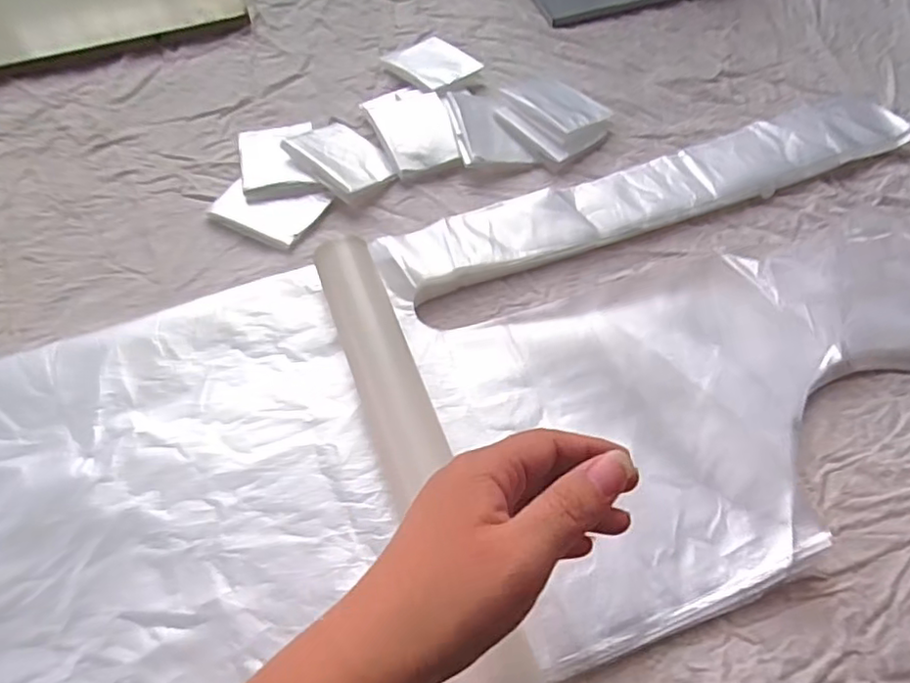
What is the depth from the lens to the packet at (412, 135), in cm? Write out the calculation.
Edge pixels: (399, 90), (426, 177)
Actual span across the view: about 7.8 cm
Apparent span = sqrt((426 - 399)^2 + (177 - 90)^2) = 91 px
Focal length: about 630 px
Distance from the camera = focal length * actual span / apparent span = 630 * 7.8 / 91 = 54.0 cm
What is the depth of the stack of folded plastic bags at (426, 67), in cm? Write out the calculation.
Edge pixels: (380, 60), (483, 65)
Actual span across the view: about 9.6 cm
Apparent span = sqrt((483 - 380)^2 + (65 - 60)^2) = 103 px
Distance from the camera = focal length * actual span / apparent span = 630 * 9.6 / 103 = 58.7 cm
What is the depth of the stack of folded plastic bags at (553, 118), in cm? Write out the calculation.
Edge pixels: (500, 90), (596, 145)
Actual span across the view: about 9.6 cm
Apparent span = sqrt((596 - 500)^2 + (145 - 90)^2) = 111 px
Distance from the camera = focal length * actual span / apparent span = 630 * 9.6 / 111 = 54.5 cm
